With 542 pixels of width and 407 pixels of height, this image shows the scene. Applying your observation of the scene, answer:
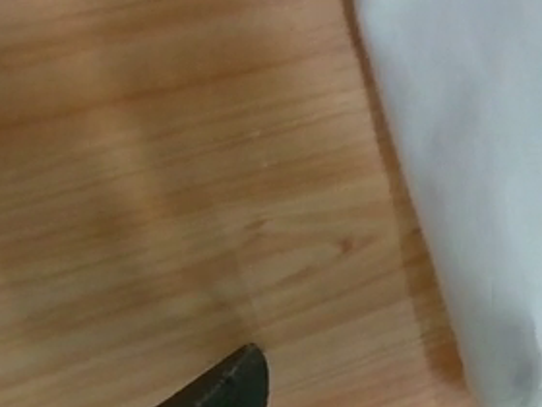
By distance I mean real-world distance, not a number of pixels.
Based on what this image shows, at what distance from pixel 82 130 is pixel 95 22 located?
0.057 ft

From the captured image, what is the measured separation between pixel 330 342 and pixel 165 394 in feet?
0.111

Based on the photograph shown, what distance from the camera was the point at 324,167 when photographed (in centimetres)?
14.0

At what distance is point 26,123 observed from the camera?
0.421 feet

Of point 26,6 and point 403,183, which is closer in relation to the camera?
point 26,6

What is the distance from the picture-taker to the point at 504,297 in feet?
0.485

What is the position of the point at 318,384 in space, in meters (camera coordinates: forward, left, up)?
(0.157, -0.010, -0.038)

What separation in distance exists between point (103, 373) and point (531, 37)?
0.333ft

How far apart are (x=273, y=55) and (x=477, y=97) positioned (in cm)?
3.9

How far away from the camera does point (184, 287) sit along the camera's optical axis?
0.144 metres

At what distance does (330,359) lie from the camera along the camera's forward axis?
155mm

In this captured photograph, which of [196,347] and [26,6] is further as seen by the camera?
[196,347]

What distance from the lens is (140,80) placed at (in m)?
0.129

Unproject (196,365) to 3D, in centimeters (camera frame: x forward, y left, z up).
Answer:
(15.0, 1.4, -3.2)

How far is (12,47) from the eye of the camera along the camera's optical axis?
124mm

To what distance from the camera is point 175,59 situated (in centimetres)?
12.9

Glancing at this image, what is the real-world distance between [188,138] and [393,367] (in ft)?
0.216

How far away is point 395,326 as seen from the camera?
0.510 feet

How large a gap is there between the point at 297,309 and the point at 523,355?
0.161ft

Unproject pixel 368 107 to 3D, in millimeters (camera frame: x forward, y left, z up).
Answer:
(138, -18, 17)

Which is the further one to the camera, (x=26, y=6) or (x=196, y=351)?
(x=196, y=351)
